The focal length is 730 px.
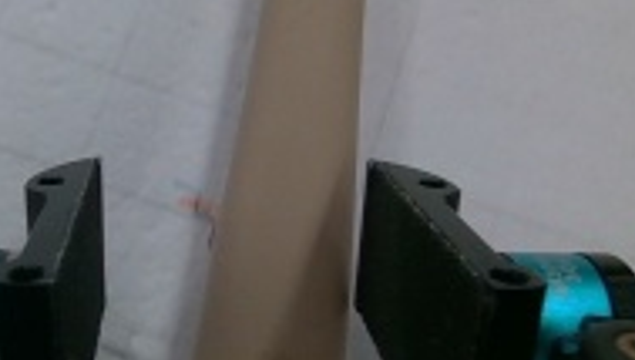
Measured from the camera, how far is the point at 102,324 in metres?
0.12

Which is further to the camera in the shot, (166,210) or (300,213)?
(166,210)

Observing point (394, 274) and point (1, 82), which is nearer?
point (394, 274)

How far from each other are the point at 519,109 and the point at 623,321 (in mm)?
69

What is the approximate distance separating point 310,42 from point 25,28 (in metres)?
0.06

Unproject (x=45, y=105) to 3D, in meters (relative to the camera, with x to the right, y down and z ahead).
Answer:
(-0.048, -0.013, 0.124)

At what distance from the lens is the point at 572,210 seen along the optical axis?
0.14 m

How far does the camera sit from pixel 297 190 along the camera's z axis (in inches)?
4.00

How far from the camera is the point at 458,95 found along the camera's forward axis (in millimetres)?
139

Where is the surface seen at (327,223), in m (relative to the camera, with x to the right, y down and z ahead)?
(0.001, 0.006, 0.102)

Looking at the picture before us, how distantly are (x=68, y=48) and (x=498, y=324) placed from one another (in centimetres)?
8.9

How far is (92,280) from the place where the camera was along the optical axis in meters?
0.09

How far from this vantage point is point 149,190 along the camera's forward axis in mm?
125

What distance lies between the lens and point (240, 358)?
0.10m

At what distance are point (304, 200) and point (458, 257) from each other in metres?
0.03

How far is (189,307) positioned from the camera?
123mm

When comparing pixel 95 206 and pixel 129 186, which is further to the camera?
pixel 129 186
